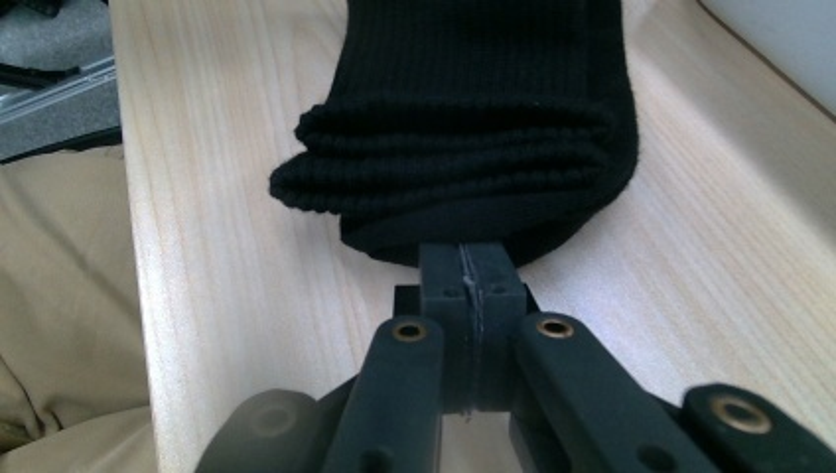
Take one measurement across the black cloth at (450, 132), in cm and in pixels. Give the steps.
True size ~ 7.7 cm
Edge pixels: (296, 132), (635, 132)
Size in pixels = 635 - 296 = 339 px
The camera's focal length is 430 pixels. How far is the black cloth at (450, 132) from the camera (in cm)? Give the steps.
Distance from the camera = focal length * true size / size in pixels = 430 * 7.7 / 339 = 9.8 cm
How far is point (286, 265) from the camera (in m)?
0.124
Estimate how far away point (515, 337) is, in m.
0.066
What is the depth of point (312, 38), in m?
0.164
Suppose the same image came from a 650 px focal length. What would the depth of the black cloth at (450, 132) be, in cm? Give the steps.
Distance from the camera = focal length * true size / size in pixels = 650 * 7.7 / 339 = 14.8 cm
